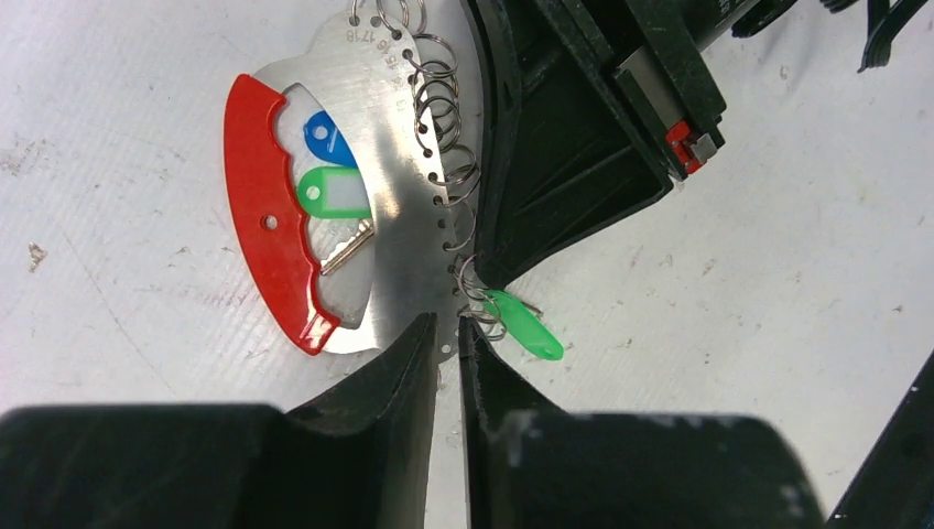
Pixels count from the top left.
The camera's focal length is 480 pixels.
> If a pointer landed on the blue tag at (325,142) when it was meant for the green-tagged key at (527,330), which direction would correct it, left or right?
Right.
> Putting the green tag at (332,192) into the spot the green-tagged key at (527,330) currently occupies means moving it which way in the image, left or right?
Right.
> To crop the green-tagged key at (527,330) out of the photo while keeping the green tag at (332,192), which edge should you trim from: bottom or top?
Bottom.
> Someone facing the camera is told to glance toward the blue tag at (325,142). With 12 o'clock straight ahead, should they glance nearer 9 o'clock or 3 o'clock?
3 o'clock.
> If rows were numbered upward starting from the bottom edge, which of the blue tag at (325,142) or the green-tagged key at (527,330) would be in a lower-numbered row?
The green-tagged key.
